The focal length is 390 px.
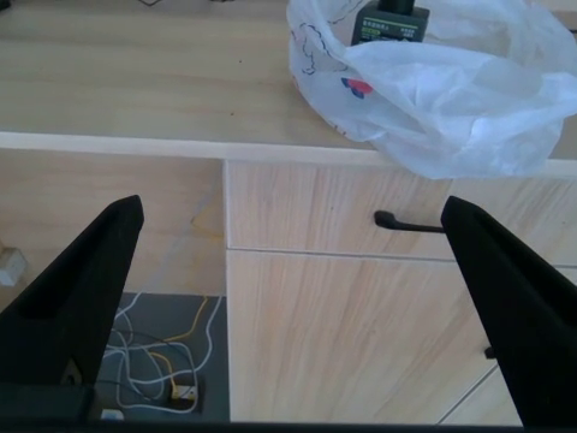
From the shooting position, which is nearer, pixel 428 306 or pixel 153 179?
pixel 428 306

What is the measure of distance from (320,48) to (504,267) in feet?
0.925

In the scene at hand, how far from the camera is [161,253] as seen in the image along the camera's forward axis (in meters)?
1.125

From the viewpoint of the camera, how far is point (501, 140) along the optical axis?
0.294 meters

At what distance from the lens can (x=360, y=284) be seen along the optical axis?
499mm

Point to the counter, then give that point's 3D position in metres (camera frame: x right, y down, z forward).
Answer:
[63, 83], at (-0.246, -0.145, 0.416)

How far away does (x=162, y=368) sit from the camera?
110.8 centimetres

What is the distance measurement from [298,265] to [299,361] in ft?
0.822

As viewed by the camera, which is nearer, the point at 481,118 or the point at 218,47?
the point at 481,118

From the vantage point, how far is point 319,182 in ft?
1.257

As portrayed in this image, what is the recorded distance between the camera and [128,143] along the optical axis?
348 millimetres

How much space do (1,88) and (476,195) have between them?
0.506 metres

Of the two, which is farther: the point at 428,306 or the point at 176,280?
the point at 176,280

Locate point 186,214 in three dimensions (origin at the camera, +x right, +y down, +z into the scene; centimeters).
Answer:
(-26.5, -0.3, 101.8)

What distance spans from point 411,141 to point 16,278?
1.213 m

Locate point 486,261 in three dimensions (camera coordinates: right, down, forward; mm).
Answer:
(55, 13, 111)

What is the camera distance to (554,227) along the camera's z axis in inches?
17.10

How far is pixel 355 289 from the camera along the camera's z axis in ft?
1.658
